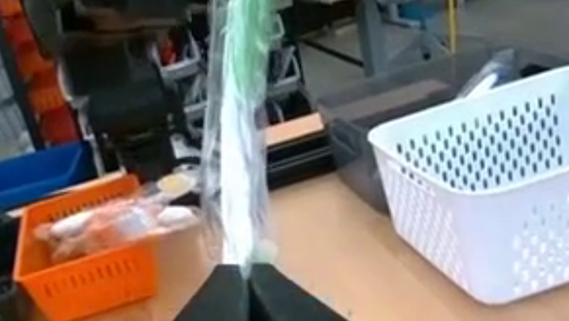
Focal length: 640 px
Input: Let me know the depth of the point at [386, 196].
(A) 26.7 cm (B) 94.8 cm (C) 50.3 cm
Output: (C) 50.3 cm
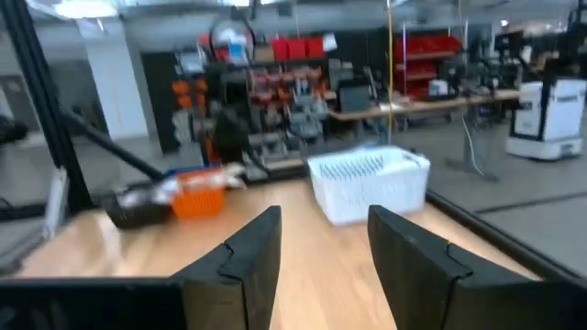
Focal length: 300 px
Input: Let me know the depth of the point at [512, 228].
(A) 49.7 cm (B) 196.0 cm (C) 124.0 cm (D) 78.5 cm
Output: (B) 196.0 cm
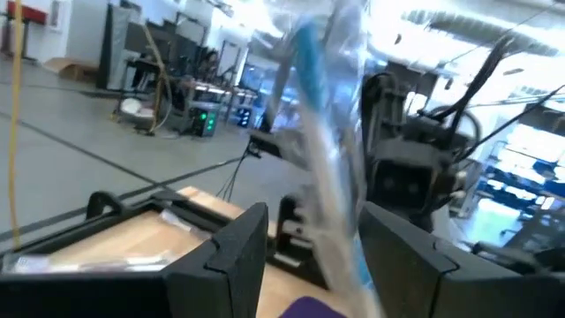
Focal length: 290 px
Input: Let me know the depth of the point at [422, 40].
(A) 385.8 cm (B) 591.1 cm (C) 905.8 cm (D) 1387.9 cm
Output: (A) 385.8 cm
